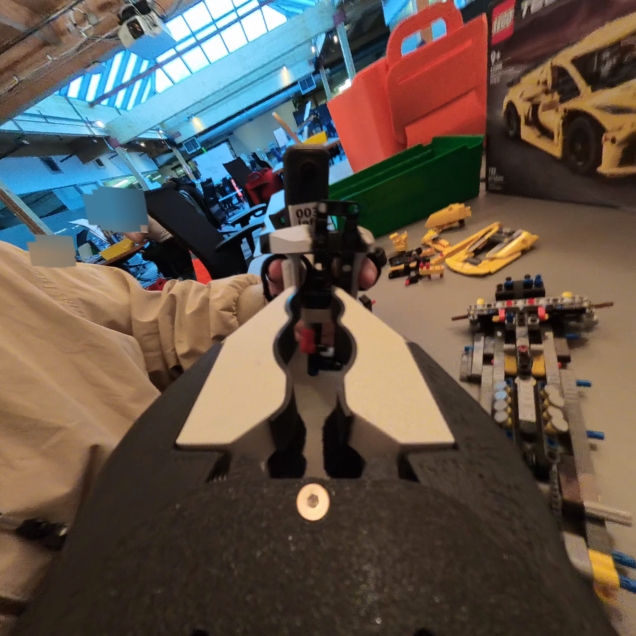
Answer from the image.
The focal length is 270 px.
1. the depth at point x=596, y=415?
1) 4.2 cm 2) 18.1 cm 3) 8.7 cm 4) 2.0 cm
2) 18.1 cm
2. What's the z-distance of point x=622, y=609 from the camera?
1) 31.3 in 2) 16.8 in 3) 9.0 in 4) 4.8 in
4) 4.8 in
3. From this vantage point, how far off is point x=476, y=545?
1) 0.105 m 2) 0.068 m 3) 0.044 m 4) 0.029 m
3) 0.044 m
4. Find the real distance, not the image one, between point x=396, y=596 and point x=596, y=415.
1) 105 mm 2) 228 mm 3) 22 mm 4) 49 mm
2) 228 mm
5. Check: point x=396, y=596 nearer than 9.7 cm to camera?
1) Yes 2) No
1) Yes
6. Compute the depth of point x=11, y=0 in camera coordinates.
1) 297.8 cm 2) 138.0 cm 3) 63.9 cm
1) 297.8 cm
